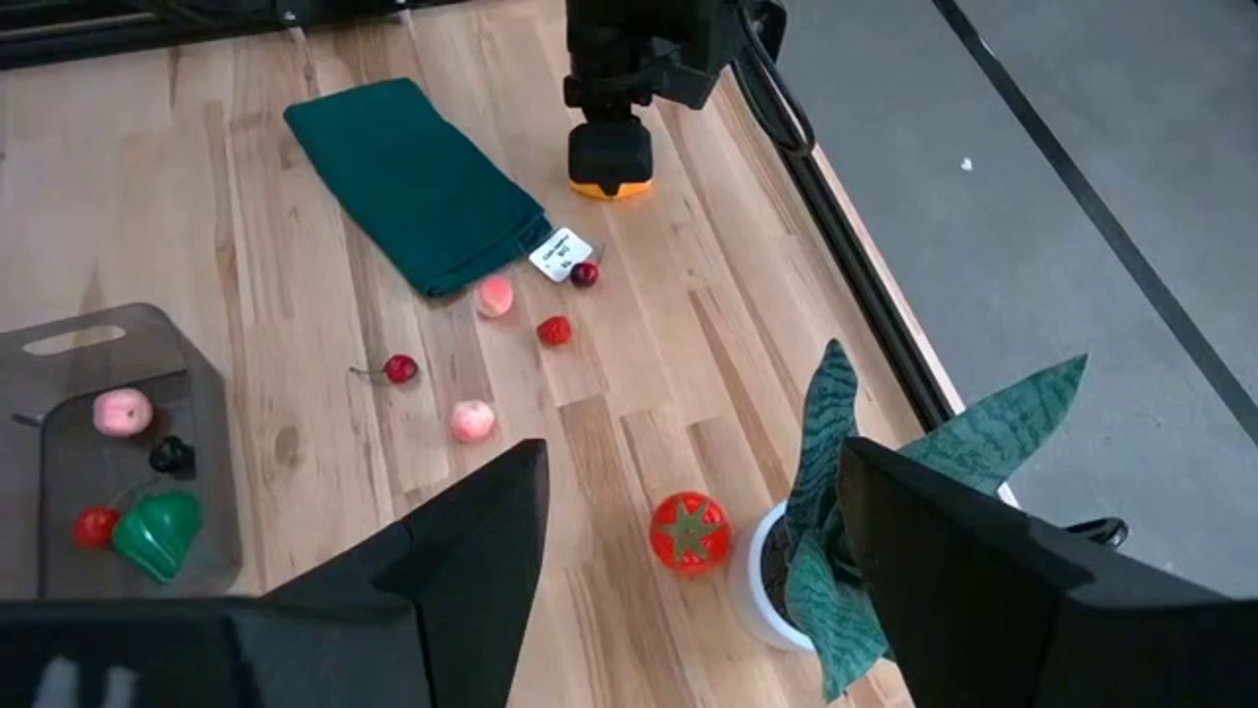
The red cherry at (99,518) is the target. Which way does the tomato at (692,533) have to move in the image to reach it, right or left? left
Which way, left or right, should the pale pink toy fruit at (120,410) be dragged across the image to reach the small white tag at (565,248)? right
Moving the red cherry at (99,518) toward the small white tag at (565,248): up or down, as seen in the picture? up
Does the tomato at (692,533) have a width above 2 cm? yes
Picture-wise, does getting the red cherry at (99,518) to the pale pink toy fruit at (120,410) require moving it down or up? up
